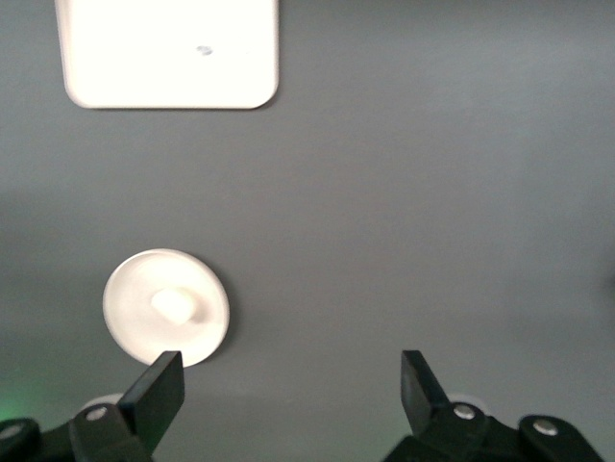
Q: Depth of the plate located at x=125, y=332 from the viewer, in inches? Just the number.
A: 23.7
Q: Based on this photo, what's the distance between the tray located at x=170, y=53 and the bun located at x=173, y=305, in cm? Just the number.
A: 36.9
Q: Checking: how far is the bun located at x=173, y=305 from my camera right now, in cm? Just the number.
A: 56.4
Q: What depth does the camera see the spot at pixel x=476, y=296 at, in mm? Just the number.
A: 575
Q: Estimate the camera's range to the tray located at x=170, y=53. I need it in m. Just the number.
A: 0.527
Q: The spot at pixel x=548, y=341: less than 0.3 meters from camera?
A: no
